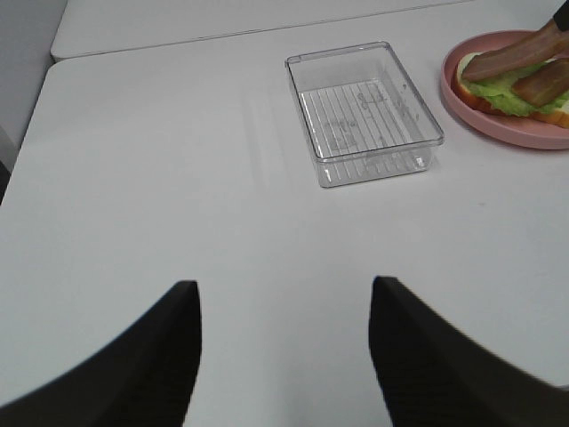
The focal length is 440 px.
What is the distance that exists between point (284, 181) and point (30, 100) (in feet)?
1.280

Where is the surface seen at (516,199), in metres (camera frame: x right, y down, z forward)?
(0.235, 0.006, 0.446)

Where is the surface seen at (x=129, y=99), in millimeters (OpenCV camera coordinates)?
(-209, -129, 600)

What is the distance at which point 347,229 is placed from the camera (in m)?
0.436

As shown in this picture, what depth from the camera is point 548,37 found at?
47.0 cm

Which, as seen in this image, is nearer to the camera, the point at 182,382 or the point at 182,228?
the point at 182,382

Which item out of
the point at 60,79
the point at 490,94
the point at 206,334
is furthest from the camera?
the point at 60,79

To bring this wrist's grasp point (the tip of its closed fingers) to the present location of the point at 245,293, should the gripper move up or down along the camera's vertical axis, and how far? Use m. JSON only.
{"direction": "down", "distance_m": 0.058}

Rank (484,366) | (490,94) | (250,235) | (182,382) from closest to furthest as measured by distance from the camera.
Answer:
(484,366) < (182,382) < (250,235) < (490,94)

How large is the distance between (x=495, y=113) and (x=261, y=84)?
0.969 feet

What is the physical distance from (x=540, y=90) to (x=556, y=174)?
0.105 m

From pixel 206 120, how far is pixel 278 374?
331 mm

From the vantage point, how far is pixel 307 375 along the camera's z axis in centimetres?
34.6

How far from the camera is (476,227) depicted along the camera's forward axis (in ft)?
1.402

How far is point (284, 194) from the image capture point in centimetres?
47.1

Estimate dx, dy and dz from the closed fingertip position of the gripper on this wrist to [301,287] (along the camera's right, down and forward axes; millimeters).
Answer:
(17, 53, 276)

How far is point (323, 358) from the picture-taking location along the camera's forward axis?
1.160 ft

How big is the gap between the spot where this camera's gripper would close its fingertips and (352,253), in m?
0.304

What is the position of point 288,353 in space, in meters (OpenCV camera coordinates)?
(0.004, 0.129, 0.358)

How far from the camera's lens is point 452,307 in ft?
1.228

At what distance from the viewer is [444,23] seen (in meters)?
0.671

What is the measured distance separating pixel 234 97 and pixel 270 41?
0.141m

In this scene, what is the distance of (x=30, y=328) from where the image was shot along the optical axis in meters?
0.389

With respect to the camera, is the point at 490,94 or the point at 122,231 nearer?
the point at 122,231

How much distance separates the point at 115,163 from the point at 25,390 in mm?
256

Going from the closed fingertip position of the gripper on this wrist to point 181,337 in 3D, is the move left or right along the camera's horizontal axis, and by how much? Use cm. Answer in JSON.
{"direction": "left", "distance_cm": 2.3}
